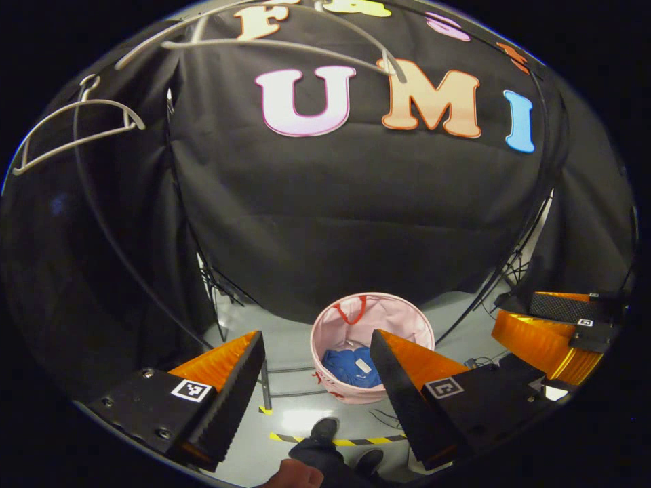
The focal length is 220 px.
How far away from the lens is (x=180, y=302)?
0.754 metres

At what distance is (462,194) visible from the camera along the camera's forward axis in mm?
605

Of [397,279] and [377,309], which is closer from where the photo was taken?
[377,309]

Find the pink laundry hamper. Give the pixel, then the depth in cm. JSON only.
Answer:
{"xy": [372, 319], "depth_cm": 78.4}

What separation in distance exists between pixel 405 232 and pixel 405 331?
40.8 cm

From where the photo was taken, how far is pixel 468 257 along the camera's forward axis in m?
0.762

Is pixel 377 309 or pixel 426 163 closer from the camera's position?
pixel 426 163

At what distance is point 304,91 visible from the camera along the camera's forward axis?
0.507m

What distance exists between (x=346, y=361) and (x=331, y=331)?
0.643ft

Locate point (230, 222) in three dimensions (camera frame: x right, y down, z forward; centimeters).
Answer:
(-36.0, -9.4, 76.7)

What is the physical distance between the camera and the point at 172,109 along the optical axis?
46.7 centimetres

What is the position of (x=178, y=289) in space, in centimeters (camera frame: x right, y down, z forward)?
(-61.7, 21.6, 73.9)

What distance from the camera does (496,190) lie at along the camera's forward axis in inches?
22.31

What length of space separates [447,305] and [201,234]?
56.89 inches

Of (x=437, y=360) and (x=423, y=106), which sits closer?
(x=437, y=360)

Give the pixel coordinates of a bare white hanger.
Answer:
(75,129)

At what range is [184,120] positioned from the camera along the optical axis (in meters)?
0.511

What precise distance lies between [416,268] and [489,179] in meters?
0.492

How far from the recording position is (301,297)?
1016 mm
